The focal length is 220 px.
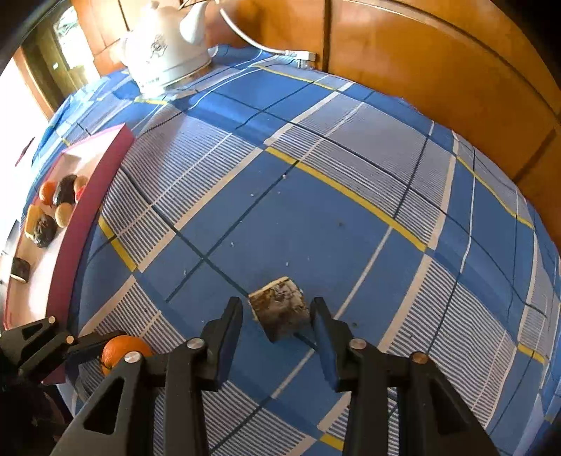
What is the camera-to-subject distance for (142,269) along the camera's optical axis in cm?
14.5

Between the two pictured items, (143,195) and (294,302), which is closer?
(294,302)

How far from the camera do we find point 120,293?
0.136 m

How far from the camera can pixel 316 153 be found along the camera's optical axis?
183 millimetres

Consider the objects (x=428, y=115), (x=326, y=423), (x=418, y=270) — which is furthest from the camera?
(x=428, y=115)

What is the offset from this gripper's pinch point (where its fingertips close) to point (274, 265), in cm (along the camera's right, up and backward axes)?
(-0.2, 2.3, -1.6)

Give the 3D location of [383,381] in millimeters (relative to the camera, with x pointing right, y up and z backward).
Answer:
(35, -45, -54)

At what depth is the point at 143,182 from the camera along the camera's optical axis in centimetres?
17.1

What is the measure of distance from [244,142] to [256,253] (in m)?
0.114

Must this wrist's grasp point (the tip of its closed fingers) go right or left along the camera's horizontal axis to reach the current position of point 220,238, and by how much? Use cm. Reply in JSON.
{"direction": "left", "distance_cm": 4.2}

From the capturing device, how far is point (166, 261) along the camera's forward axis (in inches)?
5.85

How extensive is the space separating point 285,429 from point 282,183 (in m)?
0.183

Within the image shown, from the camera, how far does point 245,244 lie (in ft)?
0.500

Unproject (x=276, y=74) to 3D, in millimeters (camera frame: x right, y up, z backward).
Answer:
(1, 262, -256)

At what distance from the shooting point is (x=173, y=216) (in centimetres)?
16.4

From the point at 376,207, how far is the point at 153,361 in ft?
0.580

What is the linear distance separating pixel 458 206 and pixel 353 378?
0.657ft

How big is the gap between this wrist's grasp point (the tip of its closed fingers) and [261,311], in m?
0.026

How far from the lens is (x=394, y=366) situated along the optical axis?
0.065 metres

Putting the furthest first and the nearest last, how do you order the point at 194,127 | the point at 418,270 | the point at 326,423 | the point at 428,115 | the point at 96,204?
the point at 428,115 > the point at 194,127 > the point at 96,204 > the point at 418,270 > the point at 326,423

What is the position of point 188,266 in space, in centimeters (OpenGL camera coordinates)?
(-6.4, -1.5, -14.7)

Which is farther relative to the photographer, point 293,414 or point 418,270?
point 418,270

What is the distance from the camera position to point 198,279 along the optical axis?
143 millimetres

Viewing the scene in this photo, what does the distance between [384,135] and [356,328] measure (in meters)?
0.198

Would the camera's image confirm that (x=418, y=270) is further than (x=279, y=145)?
No

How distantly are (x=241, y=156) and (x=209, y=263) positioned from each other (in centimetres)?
10.2

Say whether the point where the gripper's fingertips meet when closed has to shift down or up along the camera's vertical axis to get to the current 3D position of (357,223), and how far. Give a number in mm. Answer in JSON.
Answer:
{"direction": "up", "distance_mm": 52}
